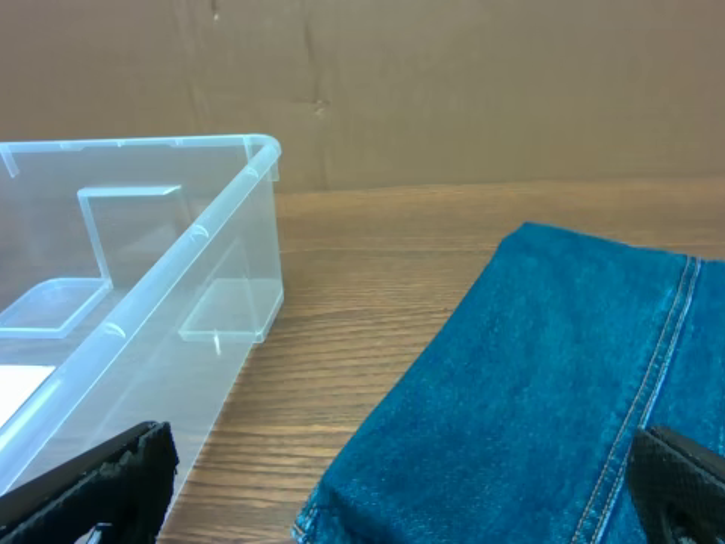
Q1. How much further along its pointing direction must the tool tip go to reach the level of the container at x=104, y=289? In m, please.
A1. 0.325m or so.

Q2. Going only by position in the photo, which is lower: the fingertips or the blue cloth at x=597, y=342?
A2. In the photo, the fingertips appear lower than the blue cloth at x=597, y=342.

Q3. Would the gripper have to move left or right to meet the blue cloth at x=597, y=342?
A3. That's right.

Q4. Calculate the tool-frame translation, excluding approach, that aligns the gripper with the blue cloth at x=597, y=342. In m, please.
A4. Shift 0.116m right and 0.089m down.

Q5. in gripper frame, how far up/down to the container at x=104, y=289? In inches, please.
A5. Move the gripper 5.1in down.

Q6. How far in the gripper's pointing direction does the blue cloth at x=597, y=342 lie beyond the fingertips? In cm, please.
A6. That'd be 17.7cm.

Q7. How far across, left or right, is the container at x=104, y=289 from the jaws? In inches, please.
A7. Something like 10.8in left.

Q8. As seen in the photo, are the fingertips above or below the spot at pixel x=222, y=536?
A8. The fingertips appear above the spot at pixel x=222, y=536 in the photo.

